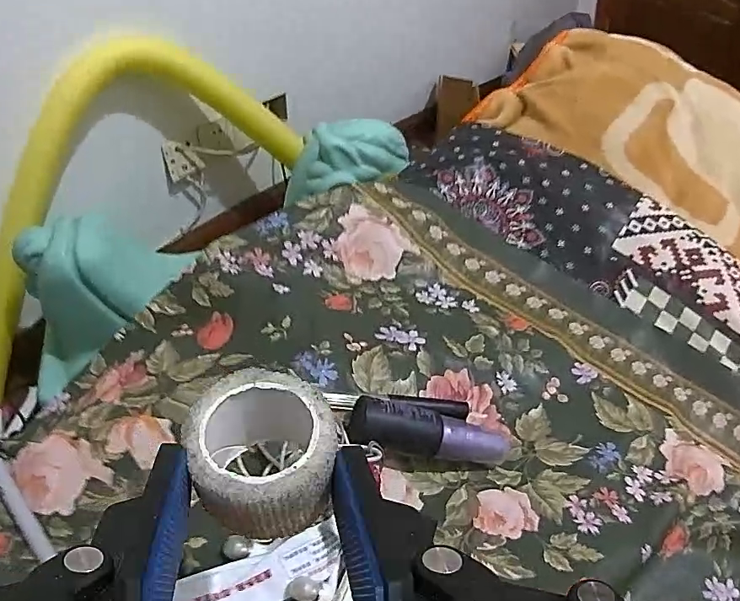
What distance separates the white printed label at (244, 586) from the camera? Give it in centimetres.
19.7 centimetres or so.
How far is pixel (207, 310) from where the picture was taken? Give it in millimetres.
Roughly 326 millimetres.
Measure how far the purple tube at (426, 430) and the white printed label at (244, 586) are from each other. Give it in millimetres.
roughly 113 millimetres
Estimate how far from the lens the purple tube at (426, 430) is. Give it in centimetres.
25.1 centimetres or so.
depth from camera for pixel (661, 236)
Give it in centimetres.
37.0 centimetres, roughly.
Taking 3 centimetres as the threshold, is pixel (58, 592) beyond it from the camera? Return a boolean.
True
